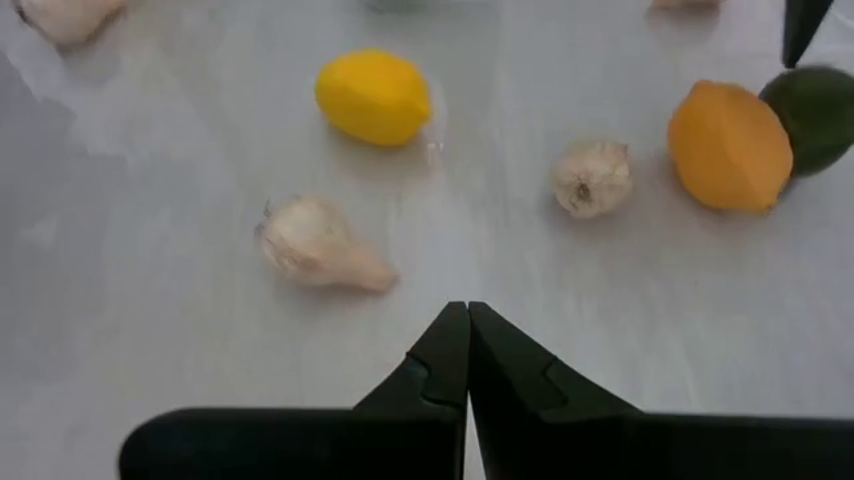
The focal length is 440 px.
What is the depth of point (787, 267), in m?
0.231
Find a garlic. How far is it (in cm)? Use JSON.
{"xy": [310, 244], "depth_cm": 19.0}
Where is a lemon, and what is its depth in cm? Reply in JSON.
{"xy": [371, 91], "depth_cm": 22.9}
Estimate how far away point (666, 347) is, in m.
0.208
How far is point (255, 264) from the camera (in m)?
0.223
